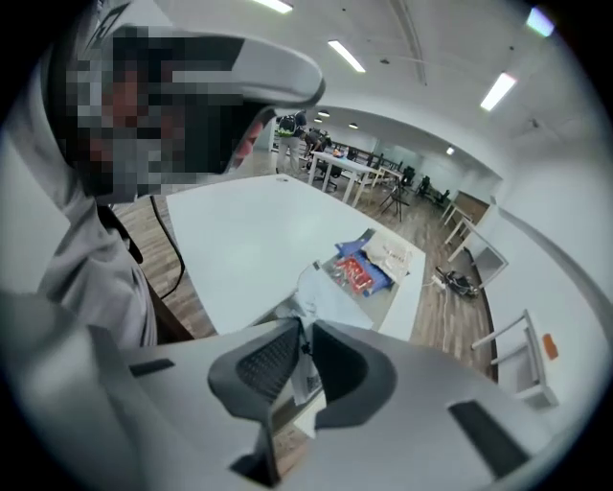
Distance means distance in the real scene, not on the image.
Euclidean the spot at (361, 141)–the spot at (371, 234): 650.8 centimetres
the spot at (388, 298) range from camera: 18.3 centimetres
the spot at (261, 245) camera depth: 30.6 centimetres
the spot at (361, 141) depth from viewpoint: 478.7 centimetres
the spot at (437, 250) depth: 214.2 centimetres
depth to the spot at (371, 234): 29.7 centimetres
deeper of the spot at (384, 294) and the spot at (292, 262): the spot at (292, 262)
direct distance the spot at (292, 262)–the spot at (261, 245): 8.0 centimetres
